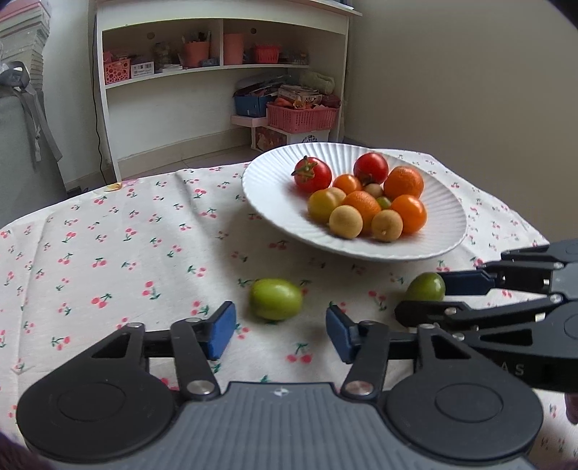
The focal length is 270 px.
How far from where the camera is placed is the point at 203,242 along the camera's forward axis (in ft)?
0.719

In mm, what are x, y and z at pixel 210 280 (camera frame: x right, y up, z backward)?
(-50, -23, -187)

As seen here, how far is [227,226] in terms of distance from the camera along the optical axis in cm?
24.1

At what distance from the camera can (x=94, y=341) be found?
0.139 meters

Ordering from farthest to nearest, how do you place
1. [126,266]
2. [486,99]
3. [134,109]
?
1. [134,109]
2. [486,99]
3. [126,266]

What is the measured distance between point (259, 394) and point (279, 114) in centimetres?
115.2

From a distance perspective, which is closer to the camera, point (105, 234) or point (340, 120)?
point (105, 234)

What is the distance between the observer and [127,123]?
3.113 feet

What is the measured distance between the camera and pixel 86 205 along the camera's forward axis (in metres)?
0.255

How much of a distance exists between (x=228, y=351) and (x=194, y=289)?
0.178 ft

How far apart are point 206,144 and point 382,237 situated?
1.242m

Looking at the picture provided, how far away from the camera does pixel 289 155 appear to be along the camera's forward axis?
288 millimetres

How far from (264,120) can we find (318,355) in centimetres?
118.0

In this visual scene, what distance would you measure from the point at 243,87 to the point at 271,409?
1394 mm

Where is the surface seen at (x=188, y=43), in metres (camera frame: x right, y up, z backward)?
(-0.377, 0.831, -0.817)

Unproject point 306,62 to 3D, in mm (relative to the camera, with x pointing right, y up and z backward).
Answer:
(126, 906, -1089)

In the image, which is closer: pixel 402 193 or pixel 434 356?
pixel 434 356

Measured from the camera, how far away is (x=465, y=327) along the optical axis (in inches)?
4.24

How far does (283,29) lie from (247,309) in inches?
57.04

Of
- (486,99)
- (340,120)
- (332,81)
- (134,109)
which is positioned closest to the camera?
(486,99)

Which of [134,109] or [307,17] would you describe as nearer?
[307,17]

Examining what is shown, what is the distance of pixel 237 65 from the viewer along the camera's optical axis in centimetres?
92.1

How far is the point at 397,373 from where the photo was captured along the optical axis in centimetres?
13.6
